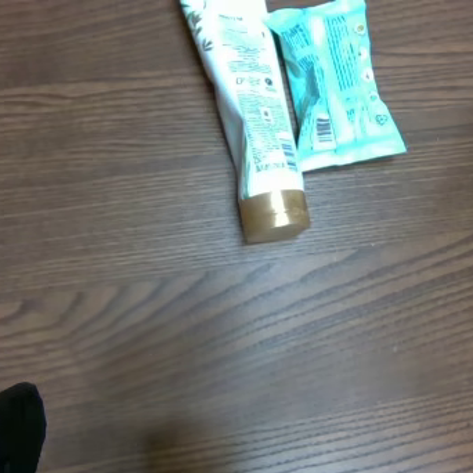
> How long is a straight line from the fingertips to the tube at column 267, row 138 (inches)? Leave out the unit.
10
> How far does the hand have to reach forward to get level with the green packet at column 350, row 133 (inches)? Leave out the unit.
11
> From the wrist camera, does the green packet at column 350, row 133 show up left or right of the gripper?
right
